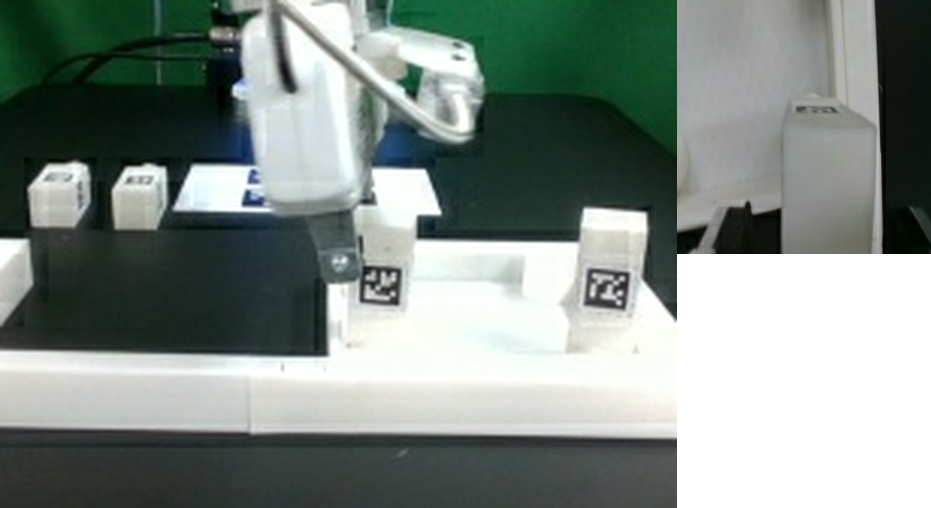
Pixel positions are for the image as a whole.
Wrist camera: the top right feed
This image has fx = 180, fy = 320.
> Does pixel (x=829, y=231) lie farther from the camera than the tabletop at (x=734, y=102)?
nope
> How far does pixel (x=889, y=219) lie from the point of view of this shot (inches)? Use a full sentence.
Seen from the camera, pixel (x=889, y=219) lies at a depth of 3.1 inches.
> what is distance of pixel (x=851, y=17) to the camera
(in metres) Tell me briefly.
Pixel (x=851, y=17) has a depth from the camera of 0.115 metres.
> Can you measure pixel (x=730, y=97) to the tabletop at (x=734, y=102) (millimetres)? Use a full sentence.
The vector from pixel (x=730, y=97) to the tabletop at (x=734, y=102) has a length of 4 millimetres.
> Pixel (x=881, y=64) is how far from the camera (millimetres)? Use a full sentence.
From the viewpoint of this photo, pixel (x=881, y=64) is 146 millimetres away.
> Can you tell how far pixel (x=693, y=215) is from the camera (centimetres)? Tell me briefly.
The camera sees pixel (x=693, y=215) at a depth of 12.7 centimetres.
